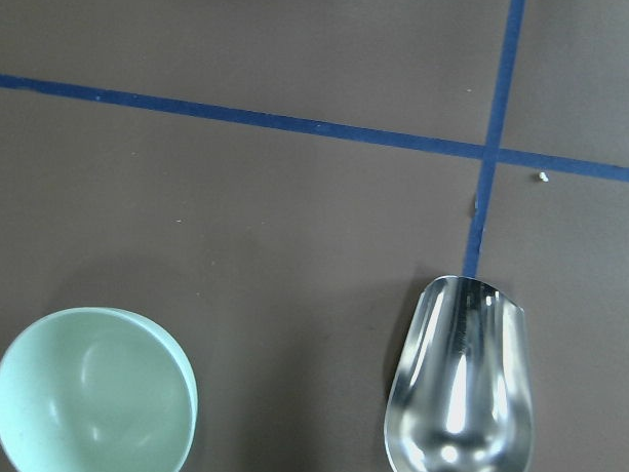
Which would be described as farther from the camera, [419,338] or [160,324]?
[160,324]

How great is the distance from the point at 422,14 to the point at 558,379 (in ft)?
0.905

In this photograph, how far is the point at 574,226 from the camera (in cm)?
33.3

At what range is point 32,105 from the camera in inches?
13.82

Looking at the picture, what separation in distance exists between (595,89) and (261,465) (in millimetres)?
362

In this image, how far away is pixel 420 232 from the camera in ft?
1.115

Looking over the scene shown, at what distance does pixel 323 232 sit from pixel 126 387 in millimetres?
187

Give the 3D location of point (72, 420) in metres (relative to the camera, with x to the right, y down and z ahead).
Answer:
(-0.178, 0.136, 0.349)

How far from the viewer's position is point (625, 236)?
332 mm

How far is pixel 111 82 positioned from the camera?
0.346 metres

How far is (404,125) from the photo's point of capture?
13.21 inches

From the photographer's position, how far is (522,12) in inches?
12.84

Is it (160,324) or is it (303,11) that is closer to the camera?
(303,11)

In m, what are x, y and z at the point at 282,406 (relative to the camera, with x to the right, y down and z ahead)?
(-0.024, 0.127, 0.355)

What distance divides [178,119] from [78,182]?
0.089m

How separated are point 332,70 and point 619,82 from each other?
0.197 m

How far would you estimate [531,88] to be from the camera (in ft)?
1.079

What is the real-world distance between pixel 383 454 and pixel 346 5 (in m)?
0.325

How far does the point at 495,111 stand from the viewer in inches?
13.04

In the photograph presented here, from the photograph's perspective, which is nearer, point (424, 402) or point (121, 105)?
point (424, 402)

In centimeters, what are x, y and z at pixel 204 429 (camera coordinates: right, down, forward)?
(-8.3, 14.7, 36.1)
